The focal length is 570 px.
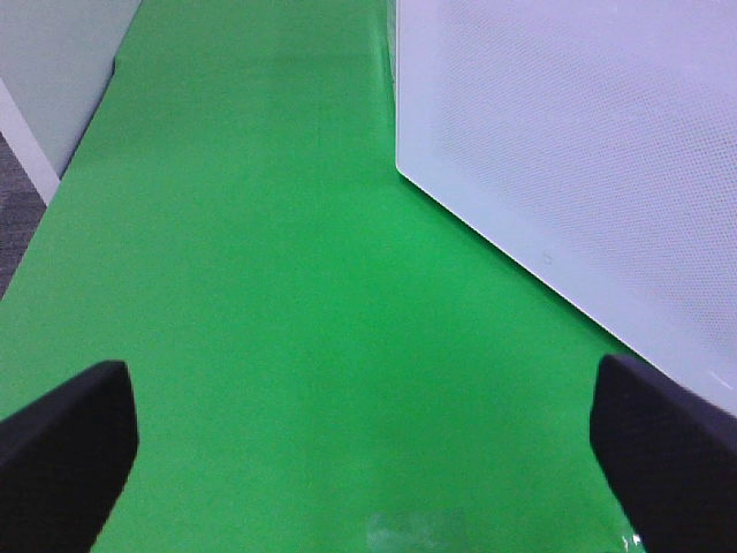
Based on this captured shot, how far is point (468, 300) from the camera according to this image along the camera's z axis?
453 millimetres

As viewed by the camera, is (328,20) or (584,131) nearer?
(584,131)

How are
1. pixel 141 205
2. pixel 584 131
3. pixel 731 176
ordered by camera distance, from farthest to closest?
pixel 141 205, pixel 584 131, pixel 731 176

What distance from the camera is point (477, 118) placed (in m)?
0.406

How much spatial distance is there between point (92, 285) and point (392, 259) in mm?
252

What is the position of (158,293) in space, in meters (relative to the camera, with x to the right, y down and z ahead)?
(-0.172, 0.034, 0.472)

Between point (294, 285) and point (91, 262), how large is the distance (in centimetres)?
18.2

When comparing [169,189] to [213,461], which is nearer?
[213,461]

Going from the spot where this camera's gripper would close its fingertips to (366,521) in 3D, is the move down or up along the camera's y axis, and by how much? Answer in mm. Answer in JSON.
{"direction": "down", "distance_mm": 131}

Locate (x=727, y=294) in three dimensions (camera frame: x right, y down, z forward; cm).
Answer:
(19.3, 2.3, 30.7)

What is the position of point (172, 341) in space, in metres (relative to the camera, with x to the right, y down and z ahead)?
(-0.149, 0.069, 0.439)

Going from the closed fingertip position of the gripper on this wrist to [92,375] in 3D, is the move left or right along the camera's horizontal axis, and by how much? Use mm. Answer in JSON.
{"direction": "left", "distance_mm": 51}

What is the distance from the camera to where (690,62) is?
26.3cm

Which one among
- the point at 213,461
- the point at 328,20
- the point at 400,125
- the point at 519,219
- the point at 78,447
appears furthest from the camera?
the point at 328,20

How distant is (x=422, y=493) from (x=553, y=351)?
0.143m

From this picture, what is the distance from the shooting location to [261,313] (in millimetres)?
453

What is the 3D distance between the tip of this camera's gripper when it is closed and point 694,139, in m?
0.241

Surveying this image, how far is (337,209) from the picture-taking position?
1.735 feet

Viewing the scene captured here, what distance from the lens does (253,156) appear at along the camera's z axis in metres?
0.586

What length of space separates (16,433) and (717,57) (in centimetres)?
28.8

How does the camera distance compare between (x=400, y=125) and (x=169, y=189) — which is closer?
(x=400, y=125)

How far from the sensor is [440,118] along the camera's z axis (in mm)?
442

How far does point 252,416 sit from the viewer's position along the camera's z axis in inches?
15.55

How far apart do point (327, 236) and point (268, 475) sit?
211 mm

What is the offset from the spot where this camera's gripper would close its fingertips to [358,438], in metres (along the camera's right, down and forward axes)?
(-0.005, 0.093, 0.260)

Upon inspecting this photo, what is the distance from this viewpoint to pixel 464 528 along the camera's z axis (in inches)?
13.44

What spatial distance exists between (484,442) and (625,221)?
0.167m
